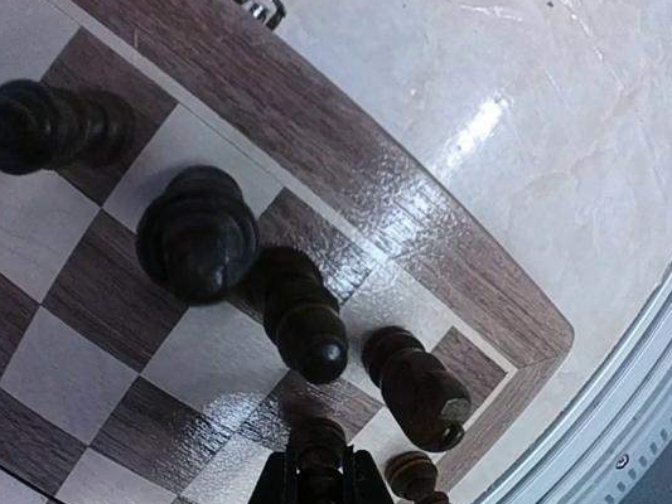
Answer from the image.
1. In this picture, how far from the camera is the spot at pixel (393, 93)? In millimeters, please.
Its depth is about 127 millimeters.
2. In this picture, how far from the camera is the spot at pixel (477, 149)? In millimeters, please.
Its depth is about 138 millimeters.
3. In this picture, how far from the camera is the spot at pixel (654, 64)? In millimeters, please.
Its depth is about 152 millimeters.
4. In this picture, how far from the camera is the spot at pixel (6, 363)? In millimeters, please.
Its depth is about 92 millimeters.
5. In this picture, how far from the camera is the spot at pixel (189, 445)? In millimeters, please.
Its depth is about 110 millimeters.
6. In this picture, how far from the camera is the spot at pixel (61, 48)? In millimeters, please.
Its depth is about 79 millimeters.
